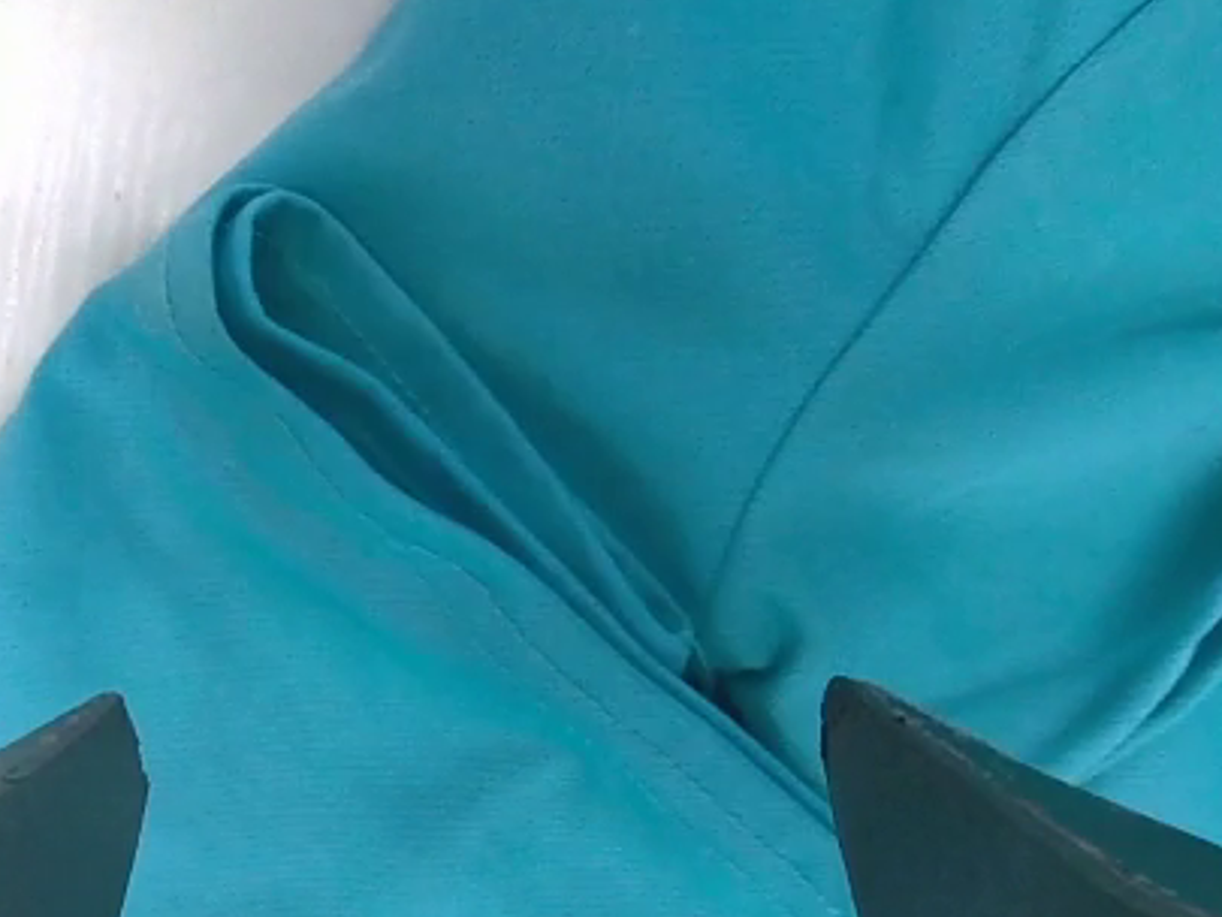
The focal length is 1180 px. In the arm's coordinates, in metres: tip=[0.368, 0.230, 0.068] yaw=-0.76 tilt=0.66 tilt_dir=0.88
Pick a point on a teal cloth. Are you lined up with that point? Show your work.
Teal cloth: at (888, 257)
Spot straight below the gripper: (501, 616)
Offset right in the picture ≈ 0.062 m
Offset up in the picture ≈ 0.057 m
Picture right, in the arm's axes = (cos(yaw), sin(yaw)) = (cos(-0.76), sin(-0.76)) = (0.725, -0.689)
Picture up, in the arm's axes = (-sin(yaw), cos(yaw)) = (0.689, 0.725)
Move = offset right * picture right + offset up * picture up = 0.062 * (0.725, -0.689) + 0.057 * (0.689, 0.725) = (0.084, -0.001) m
Goal = tip + move = (0.368, 0.230) + (0.084, -0.001) = (0.452, 0.229) m
Distance to move = sqrt(0.084^2 + (-0.001)^2) = 0.084 m
Lined up (within 0.02 m)? 0.084 >= 0.02, so no
